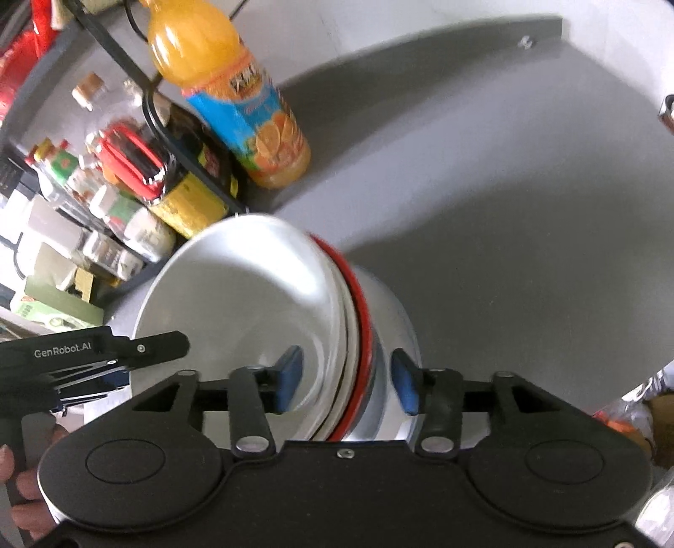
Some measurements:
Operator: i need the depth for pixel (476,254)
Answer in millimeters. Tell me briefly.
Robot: Along the camera's viewing axis, pixel (476,254) is 252 millimeters out.
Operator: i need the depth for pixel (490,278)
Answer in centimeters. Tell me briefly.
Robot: Pixel (490,278) appears at a camera distance of 24.0 centimeters.
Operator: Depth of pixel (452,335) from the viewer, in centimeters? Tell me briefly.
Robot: Looking through the camera, pixel (452,335) is about 23.4 centimeters away.
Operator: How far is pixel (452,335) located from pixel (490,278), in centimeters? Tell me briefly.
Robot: The distance from pixel (452,335) to pixel (490,278) is 5.8 centimeters.
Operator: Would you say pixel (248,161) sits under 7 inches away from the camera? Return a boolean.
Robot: False
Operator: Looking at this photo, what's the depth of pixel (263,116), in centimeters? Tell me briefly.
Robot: Pixel (263,116) has a depth from the camera of 27.9 centimeters.
